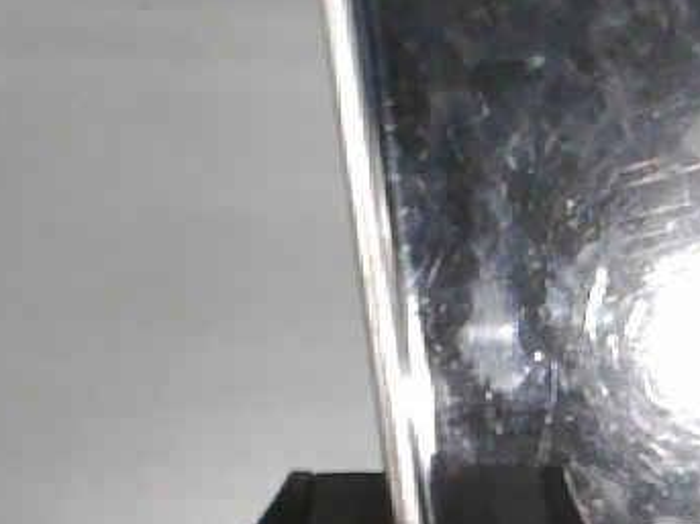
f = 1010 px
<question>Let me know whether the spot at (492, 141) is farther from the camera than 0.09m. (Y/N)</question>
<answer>Y</answer>
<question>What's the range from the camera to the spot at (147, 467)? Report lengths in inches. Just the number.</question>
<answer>54.8</answer>
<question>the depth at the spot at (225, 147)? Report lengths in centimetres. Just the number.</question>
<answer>180.1</answer>
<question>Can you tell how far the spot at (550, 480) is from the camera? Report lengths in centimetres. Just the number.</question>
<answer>11.1</answer>
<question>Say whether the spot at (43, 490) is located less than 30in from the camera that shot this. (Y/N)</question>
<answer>N</answer>
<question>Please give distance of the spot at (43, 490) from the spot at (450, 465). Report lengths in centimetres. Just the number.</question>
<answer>131.5</answer>
